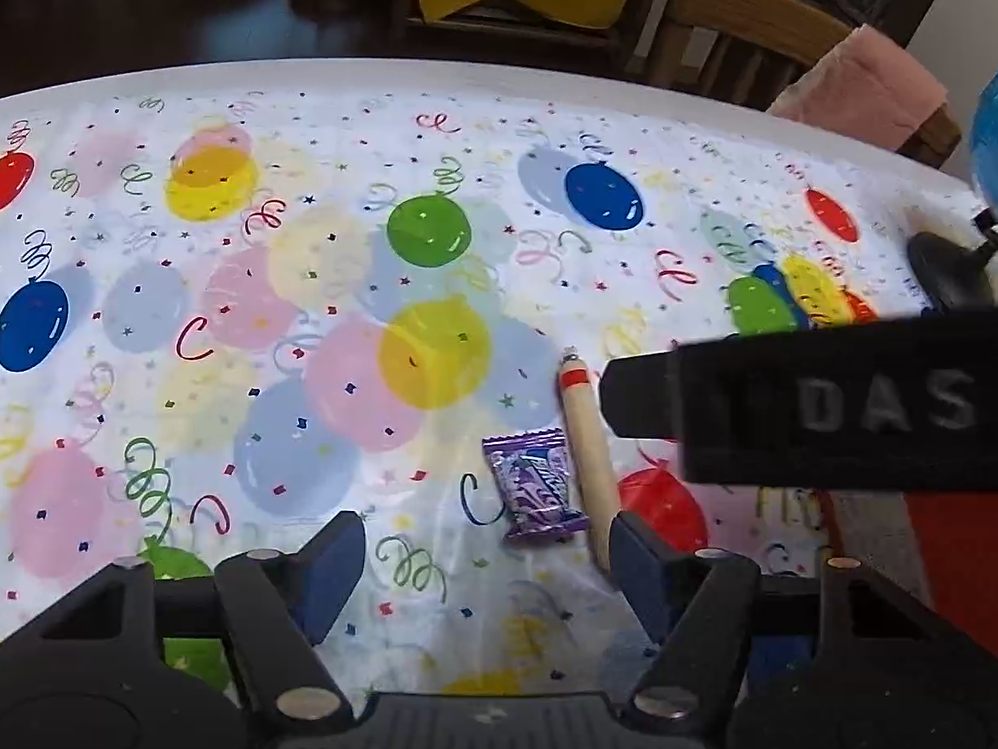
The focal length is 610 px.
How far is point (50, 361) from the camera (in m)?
0.193
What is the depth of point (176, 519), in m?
0.176
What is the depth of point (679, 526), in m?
0.211
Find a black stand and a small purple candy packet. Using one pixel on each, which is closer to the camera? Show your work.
Black stand: at (946, 272), depth ≈ 33.5 cm
Small purple candy packet: at (536, 484), depth ≈ 20.5 cm
Compare the depths: 20.5 < 33.5
Closer to the camera: small purple candy packet
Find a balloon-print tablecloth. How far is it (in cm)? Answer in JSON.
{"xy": [249, 290], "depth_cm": 22.9}
